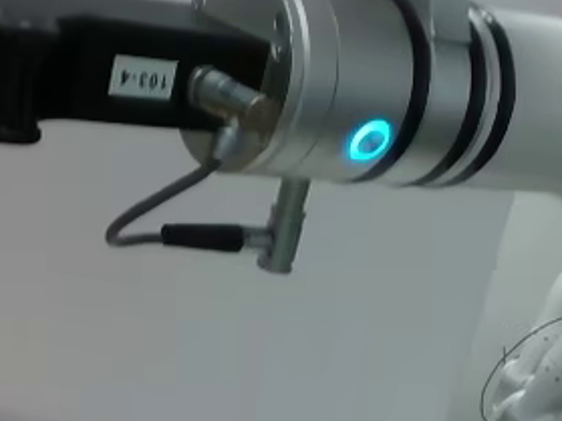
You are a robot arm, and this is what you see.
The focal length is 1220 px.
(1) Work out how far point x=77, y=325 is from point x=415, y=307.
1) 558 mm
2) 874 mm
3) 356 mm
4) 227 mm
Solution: 4) 227 mm
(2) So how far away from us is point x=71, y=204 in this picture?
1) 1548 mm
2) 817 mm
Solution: 2) 817 mm
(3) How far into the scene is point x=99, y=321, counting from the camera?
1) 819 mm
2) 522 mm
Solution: 1) 819 mm
